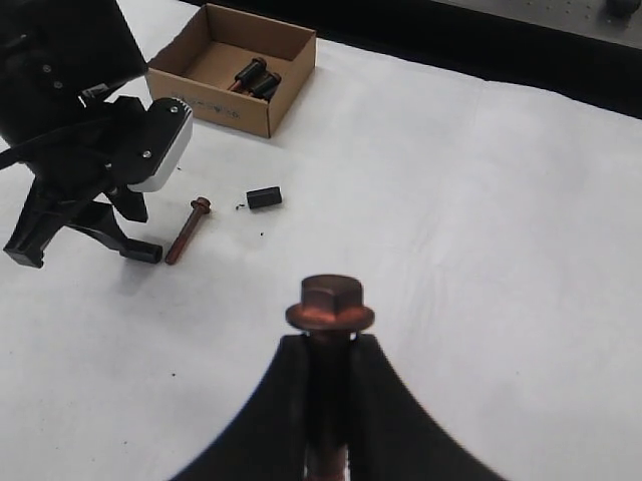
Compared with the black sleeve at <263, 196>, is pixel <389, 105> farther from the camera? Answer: Yes.
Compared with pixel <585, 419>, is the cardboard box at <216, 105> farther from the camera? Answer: Yes.
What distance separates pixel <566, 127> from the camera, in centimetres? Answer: Estimated at 59.3 cm.
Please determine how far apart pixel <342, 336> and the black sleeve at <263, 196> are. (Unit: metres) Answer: ~0.407 m
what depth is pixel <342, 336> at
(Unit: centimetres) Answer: It's about 10.1 cm away.
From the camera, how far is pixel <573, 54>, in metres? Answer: About 0.608 m from the camera.
